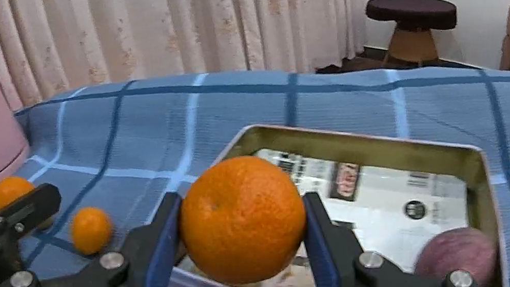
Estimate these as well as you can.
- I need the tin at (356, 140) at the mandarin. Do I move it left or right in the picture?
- Left
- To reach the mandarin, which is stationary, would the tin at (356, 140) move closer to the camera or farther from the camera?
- Closer
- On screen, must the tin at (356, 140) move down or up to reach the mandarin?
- Down
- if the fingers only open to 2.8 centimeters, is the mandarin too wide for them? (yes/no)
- Yes
